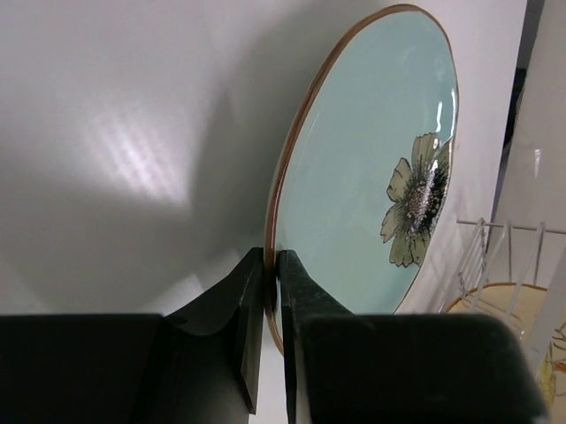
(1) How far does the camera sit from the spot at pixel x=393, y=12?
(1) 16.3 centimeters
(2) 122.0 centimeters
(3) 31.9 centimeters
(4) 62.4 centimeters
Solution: (1)
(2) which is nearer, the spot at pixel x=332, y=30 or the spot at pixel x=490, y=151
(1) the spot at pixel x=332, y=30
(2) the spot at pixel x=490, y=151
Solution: (1)
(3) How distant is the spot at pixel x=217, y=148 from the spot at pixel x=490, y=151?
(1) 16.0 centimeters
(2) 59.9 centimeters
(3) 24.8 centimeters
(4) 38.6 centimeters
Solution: (4)
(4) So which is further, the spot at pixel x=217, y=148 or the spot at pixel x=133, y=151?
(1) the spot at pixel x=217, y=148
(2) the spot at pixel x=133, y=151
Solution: (1)
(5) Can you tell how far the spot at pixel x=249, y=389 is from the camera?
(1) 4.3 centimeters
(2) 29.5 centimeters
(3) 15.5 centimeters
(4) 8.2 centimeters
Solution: (4)
